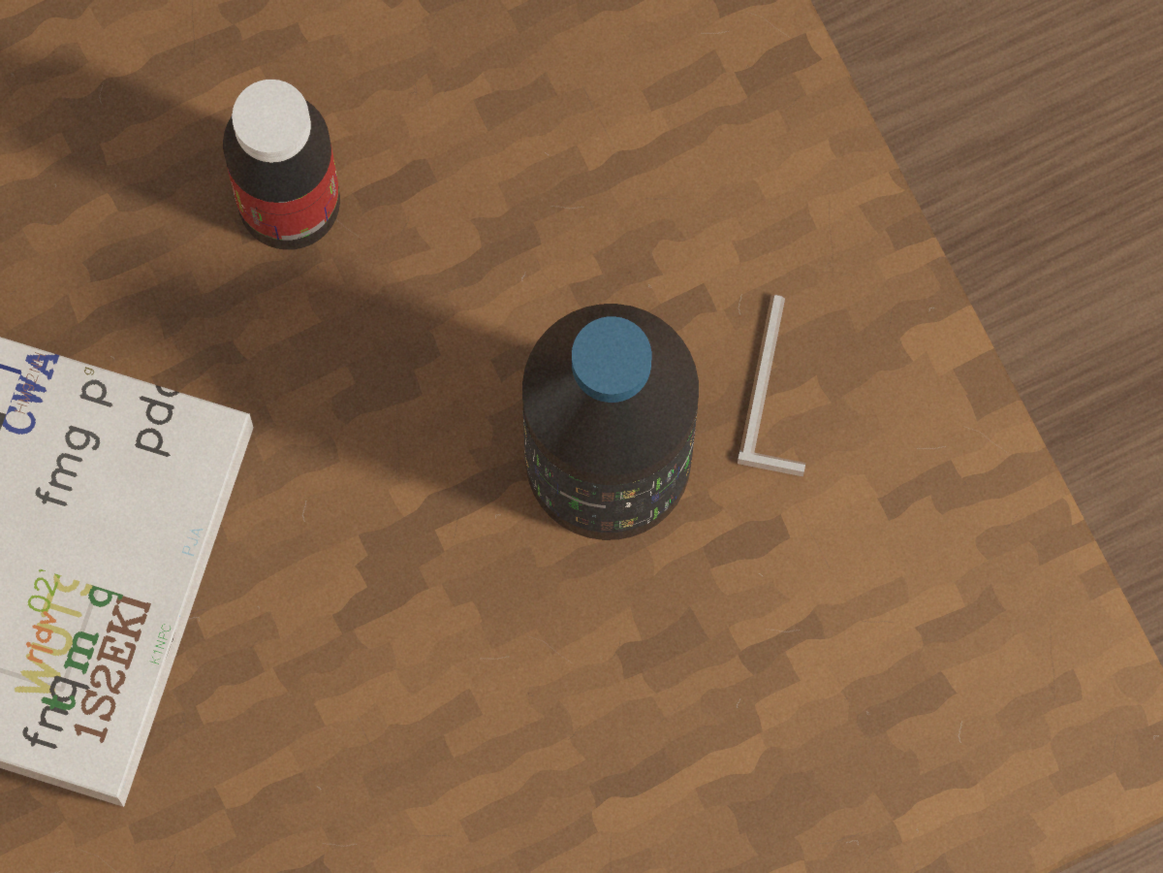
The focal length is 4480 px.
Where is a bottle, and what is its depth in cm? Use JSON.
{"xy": [281, 166], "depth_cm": 176.9}
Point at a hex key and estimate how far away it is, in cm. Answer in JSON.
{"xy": [760, 398], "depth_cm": 184.3}
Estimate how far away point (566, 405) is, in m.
1.70
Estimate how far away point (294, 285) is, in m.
1.86
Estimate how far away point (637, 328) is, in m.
1.68
